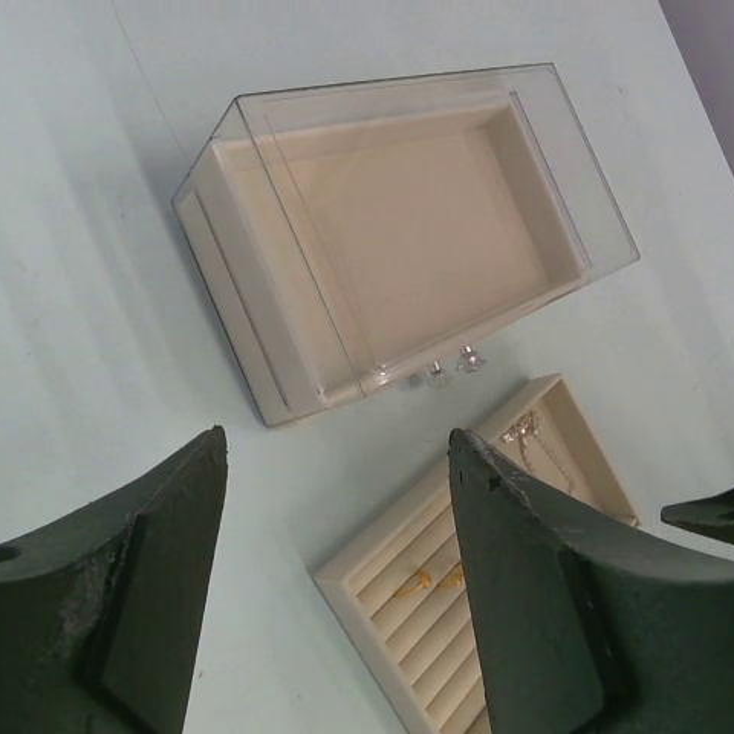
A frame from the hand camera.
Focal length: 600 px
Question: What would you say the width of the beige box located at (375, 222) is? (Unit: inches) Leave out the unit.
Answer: 5.7

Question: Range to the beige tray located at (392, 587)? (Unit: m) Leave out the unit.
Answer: 0.333

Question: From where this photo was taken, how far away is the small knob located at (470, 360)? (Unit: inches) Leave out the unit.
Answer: 13.6

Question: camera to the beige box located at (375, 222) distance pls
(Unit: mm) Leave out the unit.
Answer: 342

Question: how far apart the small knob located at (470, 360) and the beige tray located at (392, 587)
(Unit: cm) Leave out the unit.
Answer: 13.6

